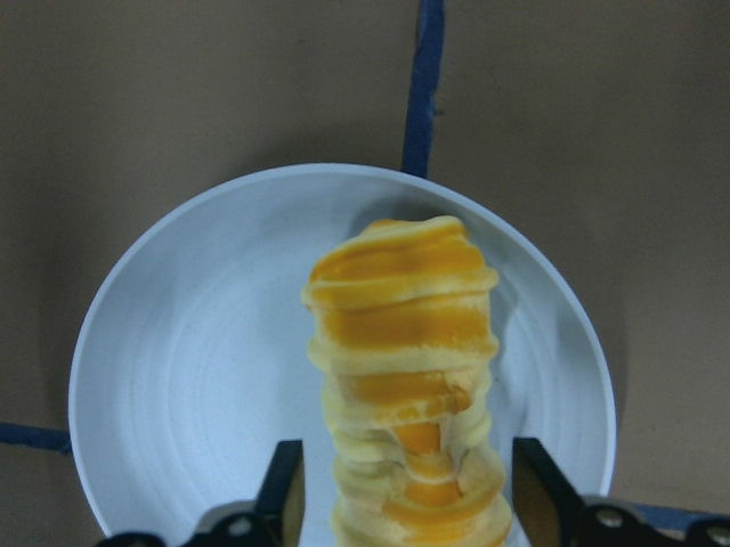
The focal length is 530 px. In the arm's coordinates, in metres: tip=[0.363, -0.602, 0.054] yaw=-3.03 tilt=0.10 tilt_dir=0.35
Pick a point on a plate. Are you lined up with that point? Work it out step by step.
Plate: pixel (194, 375)
Where the gripper would land: (408, 460)
Offset right in the image ≈ -0.089 m
Offset up in the image ≈ 0.011 m
Image right, in the arm's axes = (cos(yaw), sin(yaw)) = (cos(-3.03), sin(-3.03)) = (-0.994, -0.111)
Image up, in the arm's axes = (-sin(yaw), cos(yaw)) = (0.111, -0.994)
Move = offset right × image right + offset up × image up = -0.089 × (-0.994, -0.111) + 0.011 × (0.111, -0.994) = (0.090, -0.001) m
New position = tip + move = (0.363, -0.602) + (0.090, -0.001) = (0.453, -0.603) m
Length of the move = √(0.090² + (-0.001)²) = 0.090 m
Lined up (within 0.02 m)? 0.090 ≥ 0.02, so no
